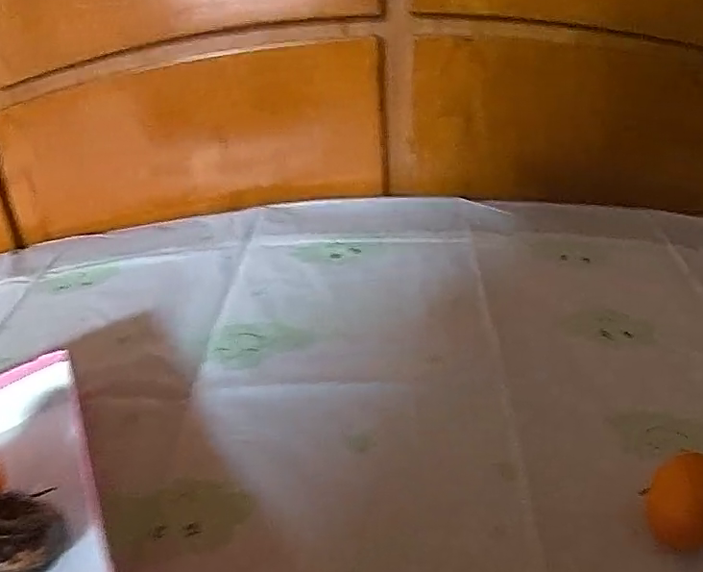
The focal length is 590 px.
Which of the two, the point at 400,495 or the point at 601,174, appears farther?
the point at 601,174

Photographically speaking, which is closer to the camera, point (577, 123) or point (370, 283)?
point (370, 283)

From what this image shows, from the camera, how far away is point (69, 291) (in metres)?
0.418

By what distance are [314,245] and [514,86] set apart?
219 mm

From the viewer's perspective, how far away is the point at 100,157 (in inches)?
20.00

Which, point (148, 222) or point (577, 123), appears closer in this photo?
point (577, 123)

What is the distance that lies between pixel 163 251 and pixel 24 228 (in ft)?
0.679

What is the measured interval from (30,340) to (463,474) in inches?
11.83

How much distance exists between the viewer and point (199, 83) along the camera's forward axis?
47.8cm

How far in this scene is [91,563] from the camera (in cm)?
20.3

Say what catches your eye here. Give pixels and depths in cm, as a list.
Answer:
- loose orange (689, 512): 18.3 cm

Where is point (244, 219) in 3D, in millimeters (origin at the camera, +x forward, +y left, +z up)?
(491, 89, 58)

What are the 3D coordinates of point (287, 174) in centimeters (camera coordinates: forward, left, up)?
(52.0, 5.7, 10.1)

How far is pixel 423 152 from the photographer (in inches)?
20.01

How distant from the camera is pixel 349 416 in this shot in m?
0.273

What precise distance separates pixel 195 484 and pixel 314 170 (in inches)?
13.25

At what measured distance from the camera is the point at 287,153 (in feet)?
1.675

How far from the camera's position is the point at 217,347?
332mm
